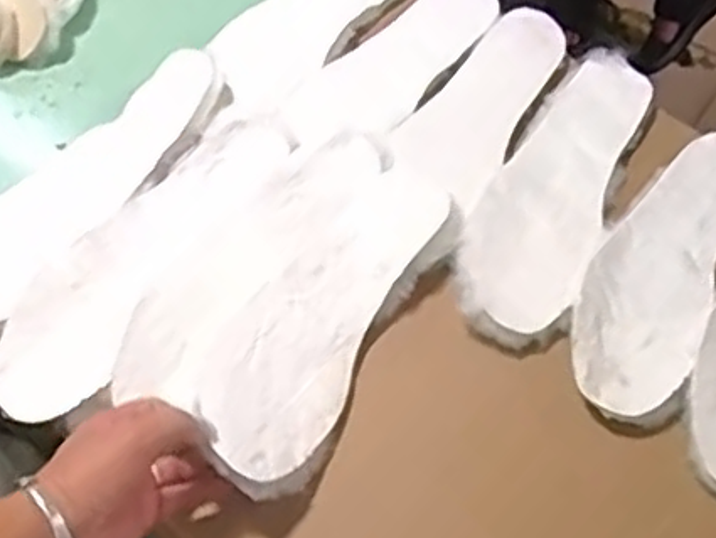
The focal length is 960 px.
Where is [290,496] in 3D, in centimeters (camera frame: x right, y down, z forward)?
(-4.2, 14.2, 59.5)

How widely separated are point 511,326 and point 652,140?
8.70 inches

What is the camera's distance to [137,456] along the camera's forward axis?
0.517m

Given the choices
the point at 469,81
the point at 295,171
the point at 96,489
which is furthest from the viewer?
the point at 469,81

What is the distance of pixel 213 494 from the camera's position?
23.39 inches

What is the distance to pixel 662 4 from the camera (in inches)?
65.46

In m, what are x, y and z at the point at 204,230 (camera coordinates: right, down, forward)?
(-0.110, -0.028, 0.686)

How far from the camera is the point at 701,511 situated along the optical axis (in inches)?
23.52

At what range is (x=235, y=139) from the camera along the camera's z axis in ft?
2.381

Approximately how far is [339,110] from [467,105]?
0.104 metres

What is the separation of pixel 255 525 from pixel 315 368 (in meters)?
0.110

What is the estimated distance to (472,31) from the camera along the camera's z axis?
80.4cm

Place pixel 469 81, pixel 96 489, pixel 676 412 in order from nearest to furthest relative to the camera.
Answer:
pixel 96 489 < pixel 676 412 < pixel 469 81

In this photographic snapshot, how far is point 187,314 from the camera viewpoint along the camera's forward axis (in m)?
0.644

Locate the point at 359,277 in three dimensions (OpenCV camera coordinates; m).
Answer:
(0.001, 0.006, 0.666)

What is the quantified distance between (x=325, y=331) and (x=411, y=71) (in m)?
0.253

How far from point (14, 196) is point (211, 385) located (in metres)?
0.239

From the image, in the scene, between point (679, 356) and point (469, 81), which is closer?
point (679, 356)

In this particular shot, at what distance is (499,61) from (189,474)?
42.2 centimetres

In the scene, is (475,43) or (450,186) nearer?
(450,186)

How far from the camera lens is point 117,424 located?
1.711ft

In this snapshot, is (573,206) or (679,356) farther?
(573,206)

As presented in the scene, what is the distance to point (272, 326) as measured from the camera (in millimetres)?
640
